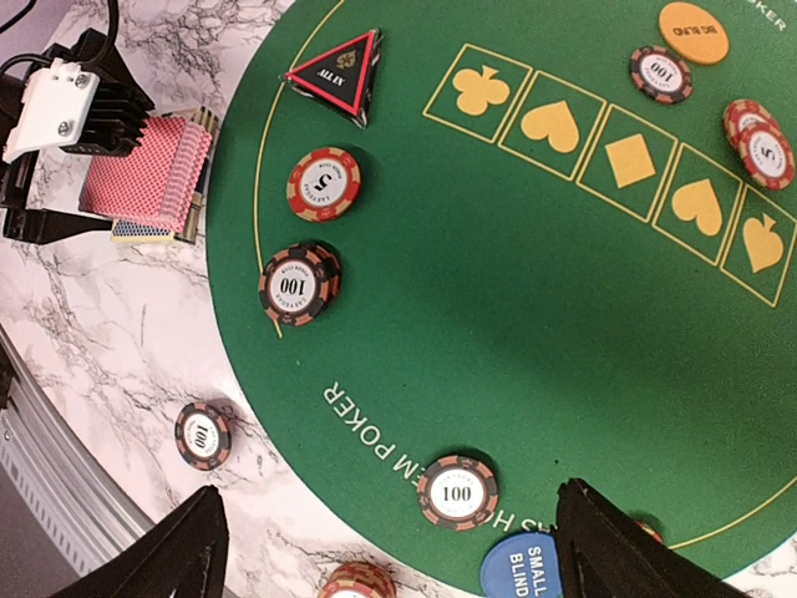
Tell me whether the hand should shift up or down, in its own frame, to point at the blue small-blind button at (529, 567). down
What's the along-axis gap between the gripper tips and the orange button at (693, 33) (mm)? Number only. 176
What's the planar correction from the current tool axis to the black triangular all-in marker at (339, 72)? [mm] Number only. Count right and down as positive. (-29, -105)
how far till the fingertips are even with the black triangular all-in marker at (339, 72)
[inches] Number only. 7.8
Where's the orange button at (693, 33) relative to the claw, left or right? right
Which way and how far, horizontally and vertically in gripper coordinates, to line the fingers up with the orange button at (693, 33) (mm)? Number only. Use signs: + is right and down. (190, -154)
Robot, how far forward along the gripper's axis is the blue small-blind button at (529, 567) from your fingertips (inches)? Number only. 1.6
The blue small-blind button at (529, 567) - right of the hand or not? yep
